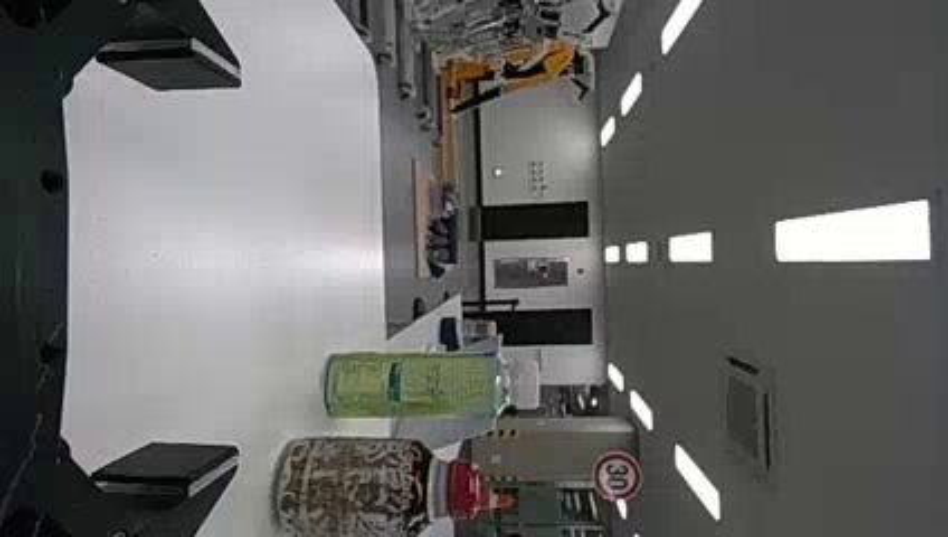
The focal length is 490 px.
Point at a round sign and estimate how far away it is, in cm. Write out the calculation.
Position in the image: (618, 475)
Edges: (617, 450), (617, 500)
Apparent size = 500 - 450 = 50 px
Physical size ≈ 45.9 cm
Distance = focal length · physical size / apparent size = 490 · 45.9 / 50 = 449.8 cm
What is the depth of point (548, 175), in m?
11.230
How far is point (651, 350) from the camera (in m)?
7.034
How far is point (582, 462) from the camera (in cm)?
805.8
